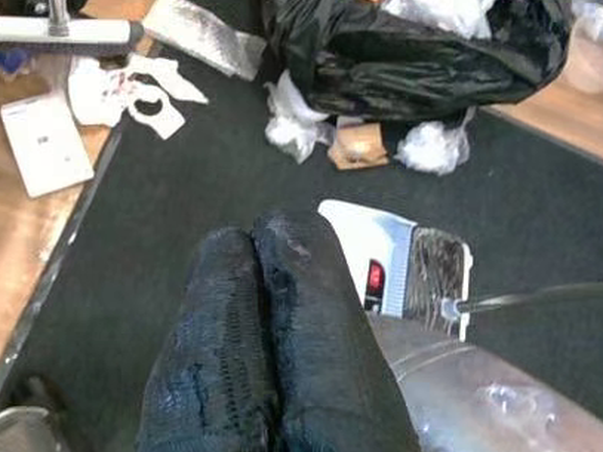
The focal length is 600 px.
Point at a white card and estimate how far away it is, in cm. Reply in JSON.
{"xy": [46, 144], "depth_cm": 84.6}
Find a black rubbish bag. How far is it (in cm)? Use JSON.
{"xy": [359, 60], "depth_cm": 89.8}
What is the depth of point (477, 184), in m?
1.017
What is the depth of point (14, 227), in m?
0.806
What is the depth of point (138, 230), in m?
0.840
